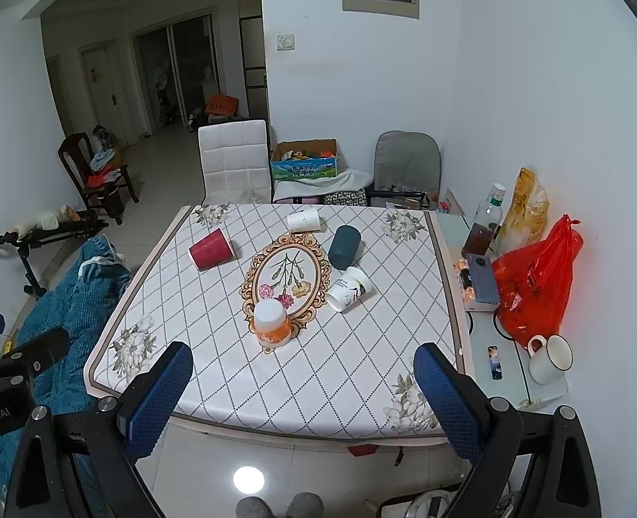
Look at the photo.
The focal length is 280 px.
[request] Depth reading at the bottle at (482, 226)?
[reply] Around 26.6 inches
[request] What is the true 3D distance from the red cup at (211, 248) to the phone at (482, 277)?
[reply] Around 27.4 inches
[request] So how far is the dark teal cup at (344, 241) from the bottle at (482, 226)?
[reply] Around 15.6 inches
[request] Tell me the distance between the quilted table at (349, 379) and the red bag at (534, 284).
[reply] Around 18.4 inches
[request] In this picture, how far from the camera is the printed white cup at (348, 288)?
[reply] Around 23.5 inches
